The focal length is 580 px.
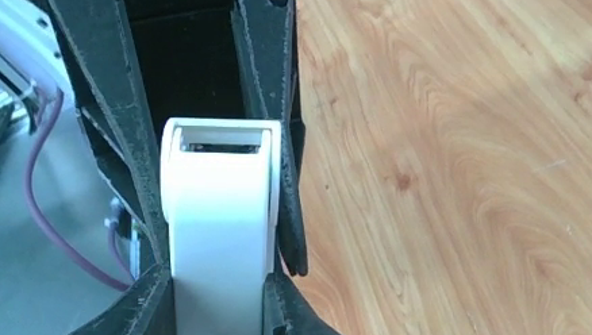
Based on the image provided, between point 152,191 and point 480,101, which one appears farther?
point 480,101

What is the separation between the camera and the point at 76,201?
0.645 m

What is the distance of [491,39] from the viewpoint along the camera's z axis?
1.747 feet

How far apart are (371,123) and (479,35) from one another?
124mm

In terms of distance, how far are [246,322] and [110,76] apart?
0.253 ft

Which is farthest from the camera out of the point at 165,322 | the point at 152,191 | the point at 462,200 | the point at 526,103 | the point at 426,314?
the point at 526,103

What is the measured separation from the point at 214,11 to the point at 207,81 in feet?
0.077

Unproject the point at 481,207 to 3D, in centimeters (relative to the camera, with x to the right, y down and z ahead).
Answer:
(13.4, 3.0, 43.3)

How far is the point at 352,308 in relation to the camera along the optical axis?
0.423m

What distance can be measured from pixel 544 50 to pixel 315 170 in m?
0.210

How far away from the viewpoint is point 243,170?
0.416 feet

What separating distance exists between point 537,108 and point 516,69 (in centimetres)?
4.8

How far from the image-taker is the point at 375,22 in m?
0.617

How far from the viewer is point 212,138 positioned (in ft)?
0.447

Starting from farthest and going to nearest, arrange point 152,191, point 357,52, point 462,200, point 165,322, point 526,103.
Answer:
point 357,52, point 526,103, point 462,200, point 152,191, point 165,322

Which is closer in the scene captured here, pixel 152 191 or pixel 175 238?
pixel 175 238

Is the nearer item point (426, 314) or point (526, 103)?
point (426, 314)

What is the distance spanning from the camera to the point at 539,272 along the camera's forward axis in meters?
0.385

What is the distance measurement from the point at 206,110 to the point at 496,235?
0.279 metres

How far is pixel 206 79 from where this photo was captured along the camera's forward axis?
0.198m

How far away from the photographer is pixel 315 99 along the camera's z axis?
58.4cm

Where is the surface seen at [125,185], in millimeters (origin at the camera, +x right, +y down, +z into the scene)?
(-59, 6, 195)

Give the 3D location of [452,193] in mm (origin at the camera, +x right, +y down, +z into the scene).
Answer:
(117, 21, 450)
